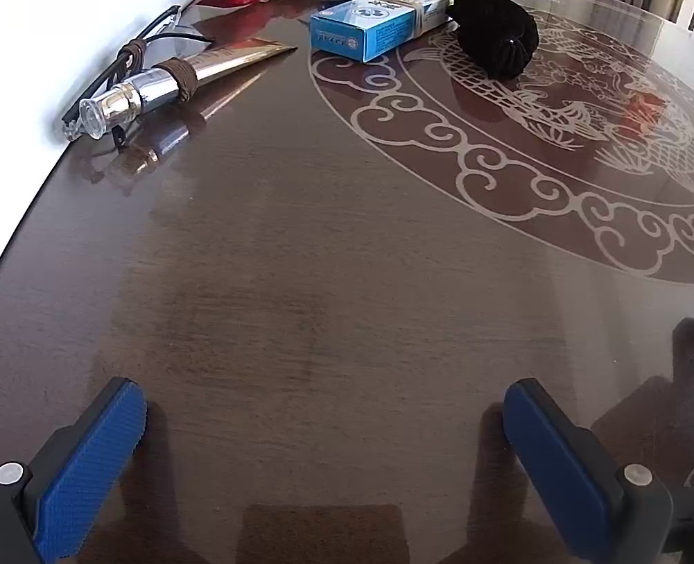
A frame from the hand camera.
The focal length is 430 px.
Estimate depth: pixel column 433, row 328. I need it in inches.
5.3 in.
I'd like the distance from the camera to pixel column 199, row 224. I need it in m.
0.154 m.
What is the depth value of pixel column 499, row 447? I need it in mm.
112 mm.
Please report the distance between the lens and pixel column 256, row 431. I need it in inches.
4.4 in.
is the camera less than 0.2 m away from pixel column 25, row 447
Yes.
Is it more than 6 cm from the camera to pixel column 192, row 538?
Yes.
